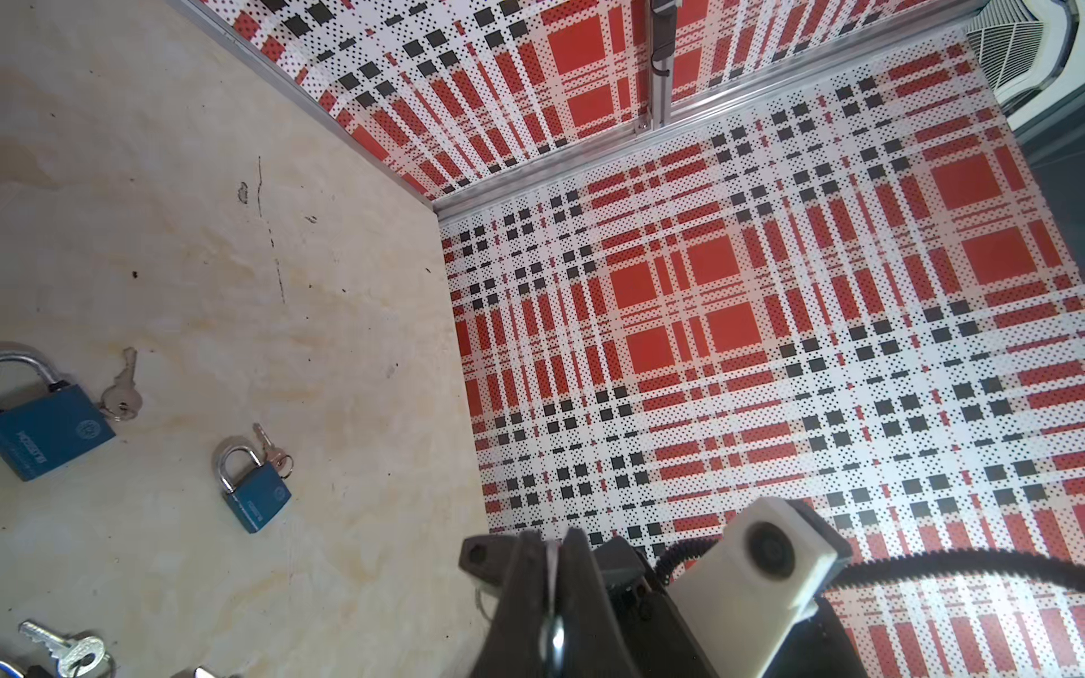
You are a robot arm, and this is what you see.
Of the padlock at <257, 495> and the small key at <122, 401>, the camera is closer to the small key.
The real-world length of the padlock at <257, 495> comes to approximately 64 mm.
